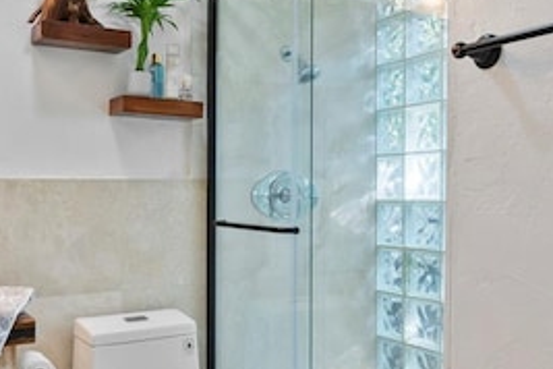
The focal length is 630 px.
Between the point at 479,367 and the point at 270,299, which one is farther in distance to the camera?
the point at 270,299

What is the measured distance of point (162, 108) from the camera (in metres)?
2.12

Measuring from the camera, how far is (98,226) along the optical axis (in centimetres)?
211

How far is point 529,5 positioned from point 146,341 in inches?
58.2

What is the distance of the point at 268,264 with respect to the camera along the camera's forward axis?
2201 millimetres

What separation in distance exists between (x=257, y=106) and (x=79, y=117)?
0.62 m

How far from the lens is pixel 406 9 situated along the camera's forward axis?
2159 millimetres

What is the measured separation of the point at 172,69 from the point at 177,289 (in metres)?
0.80

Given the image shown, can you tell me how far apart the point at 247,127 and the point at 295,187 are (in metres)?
0.31

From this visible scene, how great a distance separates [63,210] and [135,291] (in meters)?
0.39

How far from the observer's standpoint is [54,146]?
6.72 feet

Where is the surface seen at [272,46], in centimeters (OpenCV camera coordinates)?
(-2, -48, 219)

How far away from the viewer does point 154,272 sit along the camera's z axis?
223 cm

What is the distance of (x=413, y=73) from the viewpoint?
6.98 feet

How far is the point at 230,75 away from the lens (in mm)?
2305

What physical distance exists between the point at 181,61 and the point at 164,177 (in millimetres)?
429

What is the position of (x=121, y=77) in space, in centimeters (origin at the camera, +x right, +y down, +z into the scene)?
(-55, -38, 218)

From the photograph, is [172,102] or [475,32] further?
[172,102]

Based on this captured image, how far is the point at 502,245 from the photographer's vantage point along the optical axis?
1.05 meters

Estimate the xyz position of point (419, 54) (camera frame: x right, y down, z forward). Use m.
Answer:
(0.46, -0.42, 2.10)

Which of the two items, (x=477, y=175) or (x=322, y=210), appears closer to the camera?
(x=477, y=175)
